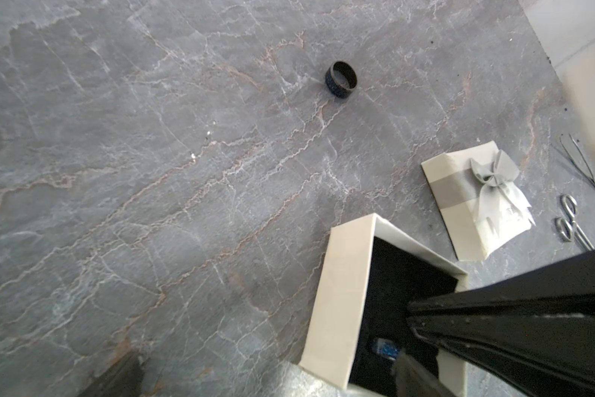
Give me the depth of the white box at (327, 357). Use inches.
4.2 in

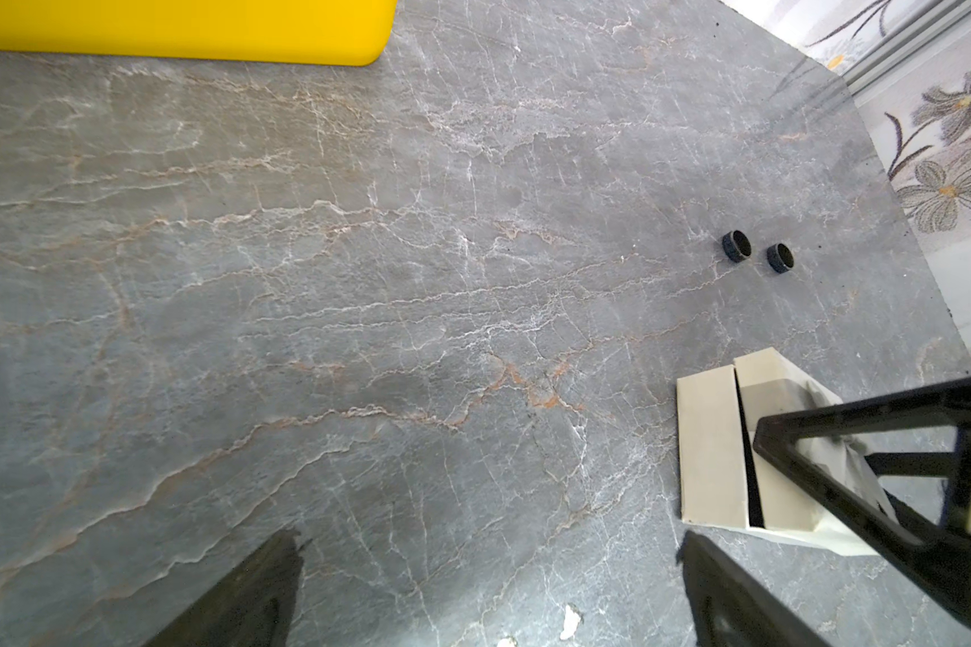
Give me the depth of the yellow box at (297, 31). Use inches.
6.1 in

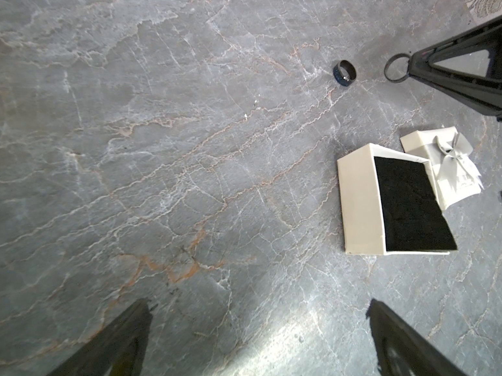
Give me the depth of the white box at (361, 200). Use inches.
6.1 in

